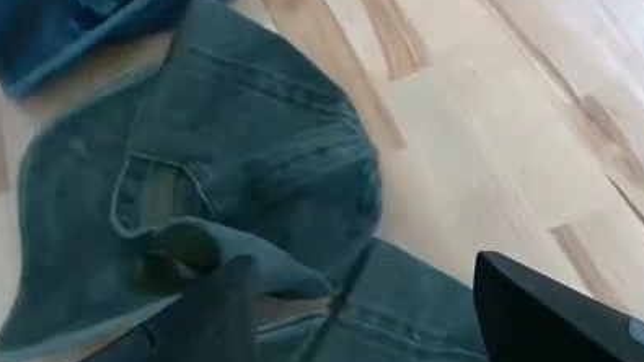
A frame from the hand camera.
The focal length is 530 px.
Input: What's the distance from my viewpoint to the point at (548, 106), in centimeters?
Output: 31.5 centimeters
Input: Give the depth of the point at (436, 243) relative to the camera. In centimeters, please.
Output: 28.9 centimeters
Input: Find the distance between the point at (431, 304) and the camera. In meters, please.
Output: 0.225 meters
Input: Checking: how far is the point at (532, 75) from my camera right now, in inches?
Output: 12.9 inches
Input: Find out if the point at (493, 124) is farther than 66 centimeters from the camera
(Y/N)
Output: N
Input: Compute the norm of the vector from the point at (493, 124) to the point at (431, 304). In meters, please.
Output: 0.137 meters
